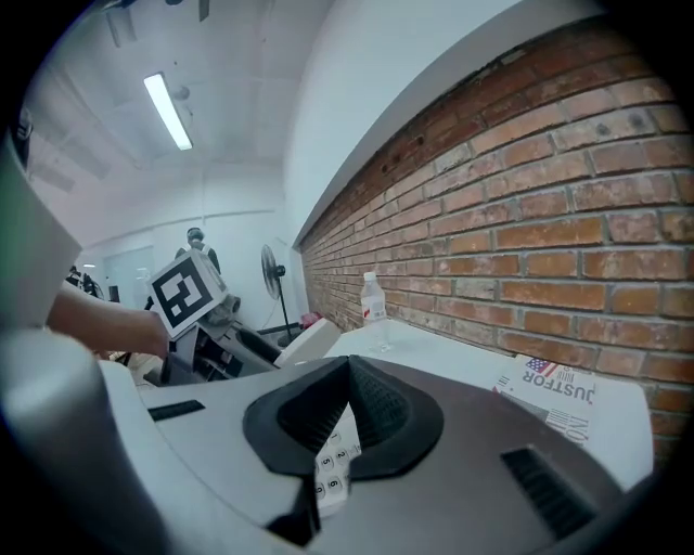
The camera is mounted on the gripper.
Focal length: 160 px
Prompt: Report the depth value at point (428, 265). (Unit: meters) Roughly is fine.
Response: 0.5

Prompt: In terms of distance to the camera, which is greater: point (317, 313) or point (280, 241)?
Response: point (280, 241)

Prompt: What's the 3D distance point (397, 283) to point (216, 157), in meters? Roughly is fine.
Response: 3.7

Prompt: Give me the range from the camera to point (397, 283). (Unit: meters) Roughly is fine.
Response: 0.6

